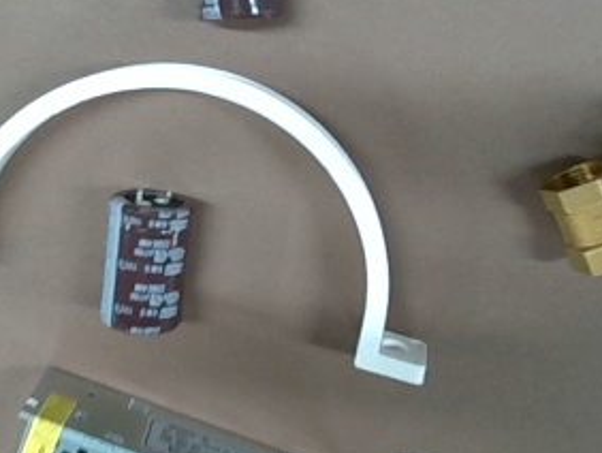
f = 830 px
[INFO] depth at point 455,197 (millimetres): 308
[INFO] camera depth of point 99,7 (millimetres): 288
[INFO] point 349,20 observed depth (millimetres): 291
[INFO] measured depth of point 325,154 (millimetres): 278
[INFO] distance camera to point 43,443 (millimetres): 292
